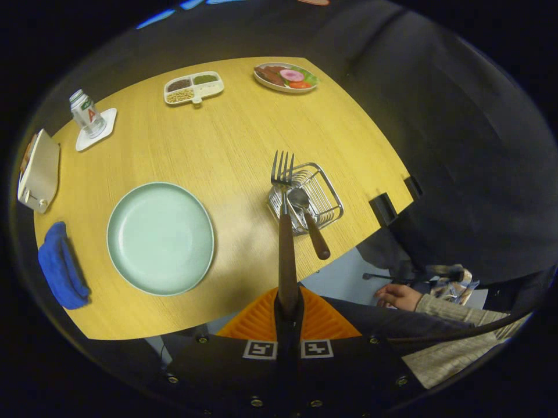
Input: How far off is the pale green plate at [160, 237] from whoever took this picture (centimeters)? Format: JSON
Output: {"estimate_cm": 27.2}
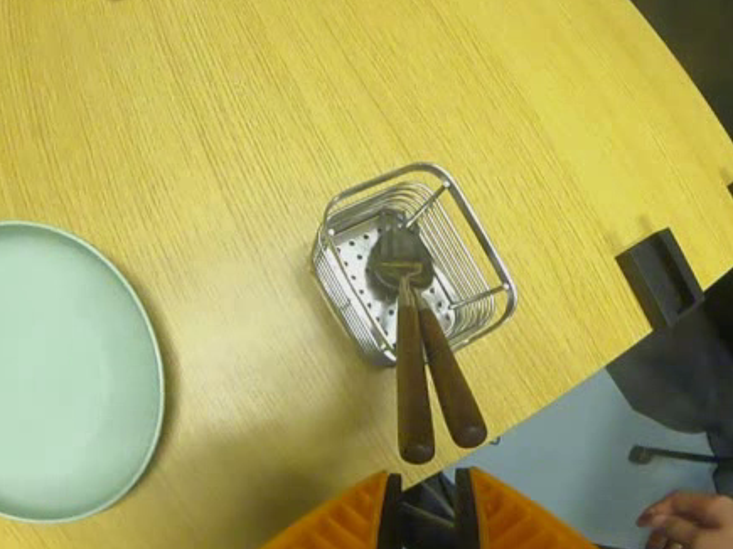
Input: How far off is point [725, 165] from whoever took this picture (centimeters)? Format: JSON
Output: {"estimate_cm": 46.5}
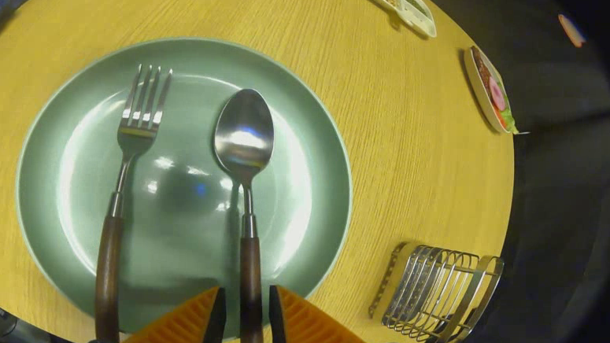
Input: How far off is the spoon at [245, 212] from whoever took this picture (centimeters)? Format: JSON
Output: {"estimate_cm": 15.2}
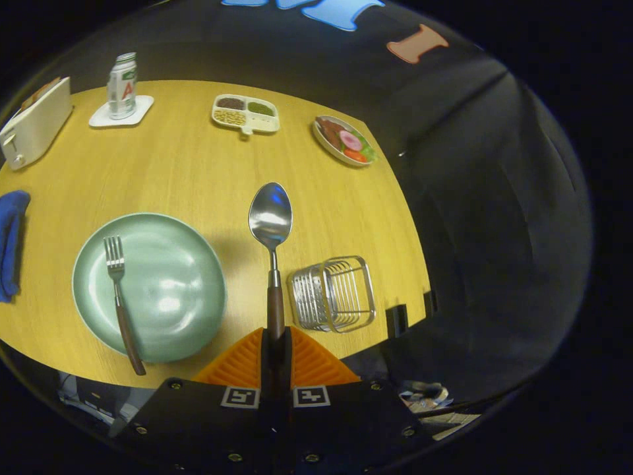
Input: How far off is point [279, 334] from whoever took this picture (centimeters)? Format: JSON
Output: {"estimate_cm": 12.3}
